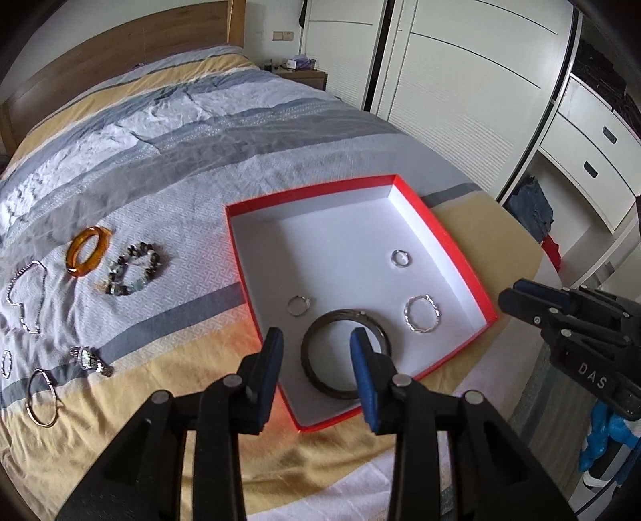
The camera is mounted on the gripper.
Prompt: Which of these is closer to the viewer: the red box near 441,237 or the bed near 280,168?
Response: The red box

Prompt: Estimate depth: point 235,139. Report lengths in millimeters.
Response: 364 millimeters

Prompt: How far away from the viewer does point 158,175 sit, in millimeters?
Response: 295 millimeters

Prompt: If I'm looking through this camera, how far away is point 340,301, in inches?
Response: 8.7 inches

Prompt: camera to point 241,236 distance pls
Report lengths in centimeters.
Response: 24.4 centimeters

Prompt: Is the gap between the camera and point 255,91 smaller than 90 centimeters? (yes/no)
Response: Yes

